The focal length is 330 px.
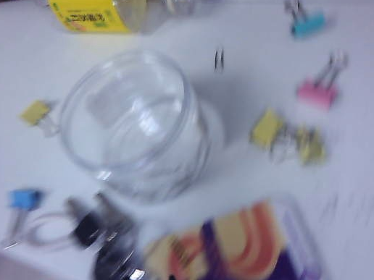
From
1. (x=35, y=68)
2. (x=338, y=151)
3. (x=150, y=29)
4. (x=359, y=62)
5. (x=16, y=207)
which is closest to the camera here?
(x=338, y=151)

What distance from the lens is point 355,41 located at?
27.9 cm

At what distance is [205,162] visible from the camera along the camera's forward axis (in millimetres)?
265

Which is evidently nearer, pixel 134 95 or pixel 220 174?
pixel 220 174

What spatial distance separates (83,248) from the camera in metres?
0.244

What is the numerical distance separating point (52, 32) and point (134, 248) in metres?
0.307

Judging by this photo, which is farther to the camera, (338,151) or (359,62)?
(359,62)

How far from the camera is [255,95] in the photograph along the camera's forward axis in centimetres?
28.4

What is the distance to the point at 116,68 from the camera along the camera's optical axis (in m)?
0.266

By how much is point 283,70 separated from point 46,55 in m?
0.276

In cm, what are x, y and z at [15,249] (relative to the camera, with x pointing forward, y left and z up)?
(27.4, 14.5, -9.2)

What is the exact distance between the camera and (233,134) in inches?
10.67

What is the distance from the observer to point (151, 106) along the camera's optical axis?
307mm

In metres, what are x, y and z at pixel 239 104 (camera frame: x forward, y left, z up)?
(0.283, -0.045, 0.030)

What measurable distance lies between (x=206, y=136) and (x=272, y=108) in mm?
58

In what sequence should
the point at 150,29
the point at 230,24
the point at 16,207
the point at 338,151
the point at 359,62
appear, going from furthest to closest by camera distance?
the point at 150,29 > the point at 230,24 > the point at 16,207 > the point at 359,62 > the point at 338,151

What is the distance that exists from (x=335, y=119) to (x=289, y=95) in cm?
4.1

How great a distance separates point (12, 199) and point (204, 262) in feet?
0.604

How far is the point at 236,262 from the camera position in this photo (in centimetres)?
21.6

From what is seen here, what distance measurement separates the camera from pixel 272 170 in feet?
0.808

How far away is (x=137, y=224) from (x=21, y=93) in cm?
22.6

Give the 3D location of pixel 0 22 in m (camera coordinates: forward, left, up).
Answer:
(0.464, 0.260, 0.163)

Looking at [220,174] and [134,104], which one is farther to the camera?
[134,104]
